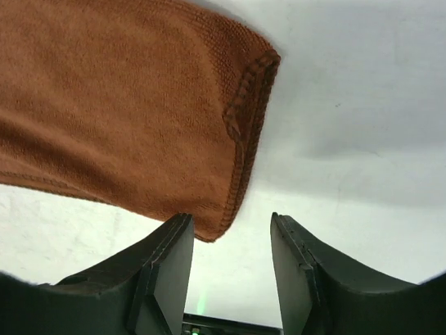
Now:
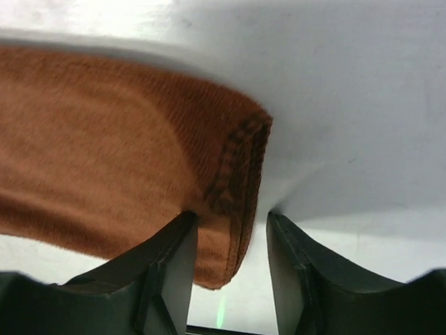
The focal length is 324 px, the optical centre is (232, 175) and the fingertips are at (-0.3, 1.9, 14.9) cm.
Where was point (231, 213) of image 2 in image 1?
[237, 142]
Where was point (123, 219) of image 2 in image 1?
[138, 161]
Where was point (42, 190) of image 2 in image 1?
[70, 126]
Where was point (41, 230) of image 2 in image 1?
[60, 168]
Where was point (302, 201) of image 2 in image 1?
[295, 144]
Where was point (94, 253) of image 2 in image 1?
[104, 196]
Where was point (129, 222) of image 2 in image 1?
[143, 164]
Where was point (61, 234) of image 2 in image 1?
[78, 174]
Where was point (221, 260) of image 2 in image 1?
[219, 210]
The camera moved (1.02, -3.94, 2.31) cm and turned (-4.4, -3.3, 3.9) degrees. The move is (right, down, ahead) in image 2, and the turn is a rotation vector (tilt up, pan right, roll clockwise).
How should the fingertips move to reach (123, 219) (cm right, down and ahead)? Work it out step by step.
Match in image 1: (138, 161)
Lens distortion: small
With the camera's turn undone = (138, 161) rotated by (4.4, 3.3, -3.9) degrees = (156, 142)
Shift in y = 142 - 219 = -77 px
Pixels from centre = 142 - 175 = -33 px
Depth = (focal length · move down - pixels from centre · move ahead) / shift = (324 · (-3.94) - (-33) · 2.31) / (-77) = (-1276.56 - (-76.23)) / (-77) = -1200.33 / (-77) = 15.6 cm
Right of the camera = (x - centre x) · depth / focal length = (123 - 232) · 15.6 / 324 = -5.2 cm
Down from the camera = (y - centre y) · depth / focal length = (219 - 175) · 15.6 / 324 = 2.1 cm
From the fingertips = (right, down, depth) - fingertips = (-5.2, 2.1, 15.6) - (-0.3, 1.9, 14.9) = (-4.9, 0.2, 0.7) cm
Is that point where the fingertips would close? maybe
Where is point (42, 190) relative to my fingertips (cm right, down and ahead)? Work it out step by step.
Match in image 1: (70, 126)
Lens distortion: small
With the camera's turn undone = (70, 126) rotated by (4.4, 3.3, -3.9) degrees = (87, 112)
Shift in y = 112 - 190 = -78 px
Pixels from centre = 112 - 175 = -63 px
Depth = (focal length · move down - pixels from centre · move ahead) / shift = (324 · (-3.94) - (-63) · 2.31) / (-78) = (-1276.56 - (-145.53)) / (-78) = -1131.03 / (-78) = 14.5 cm
Right of the camera = (x - centre x) · depth / focal length = (42 - 232) · 14.5 / 324 = -8.5 cm
Down from the camera = (y - centre y) · depth / focal length = (190 - 175) · 14.5 / 324 = 0.7 cm
From the fingertips = (right, down, depth) - fingertips = (-8.5, 0.7, 14.5) - (-0.3, 1.9, 14.9) = (-8.2, -1.2, -0.4) cm
Is that point where the fingertips would close? no
